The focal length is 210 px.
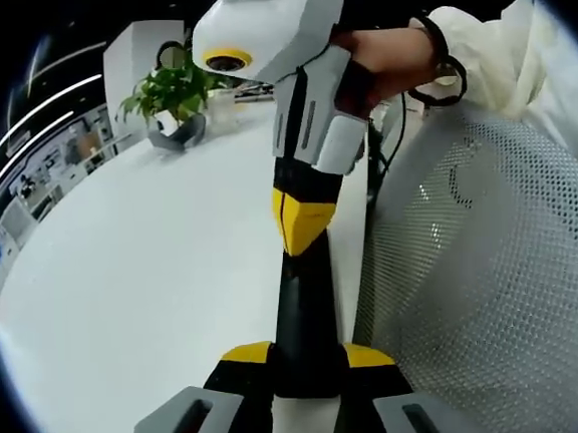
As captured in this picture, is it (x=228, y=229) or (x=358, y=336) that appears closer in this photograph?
(x=358, y=336)

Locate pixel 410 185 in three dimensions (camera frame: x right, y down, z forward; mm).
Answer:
(112, -31, 172)

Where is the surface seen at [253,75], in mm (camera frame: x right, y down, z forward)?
(-26, -94, 117)

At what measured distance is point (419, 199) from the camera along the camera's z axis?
15.3 cm

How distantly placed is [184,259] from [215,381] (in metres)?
0.15

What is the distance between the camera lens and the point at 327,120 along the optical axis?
0.09 metres

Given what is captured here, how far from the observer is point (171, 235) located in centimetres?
22.1

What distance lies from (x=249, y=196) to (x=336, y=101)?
196mm

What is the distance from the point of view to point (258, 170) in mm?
334

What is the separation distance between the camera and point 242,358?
79 millimetres

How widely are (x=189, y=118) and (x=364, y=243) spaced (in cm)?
58.6

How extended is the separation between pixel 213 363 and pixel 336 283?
0.358ft

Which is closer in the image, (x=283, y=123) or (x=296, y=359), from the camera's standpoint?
(x=296, y=359)

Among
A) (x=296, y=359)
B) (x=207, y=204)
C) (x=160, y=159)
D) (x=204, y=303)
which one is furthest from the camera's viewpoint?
(x=160, y=159)

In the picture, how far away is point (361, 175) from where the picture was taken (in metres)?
0.30

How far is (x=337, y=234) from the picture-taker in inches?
7.81

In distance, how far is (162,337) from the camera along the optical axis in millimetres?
123

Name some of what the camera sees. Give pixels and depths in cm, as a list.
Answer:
- potted plant [174, 84]: 44.7 cm
- black remote [304, 316]: 11.8 cm
- white table [149, 272]: 17.7 cm
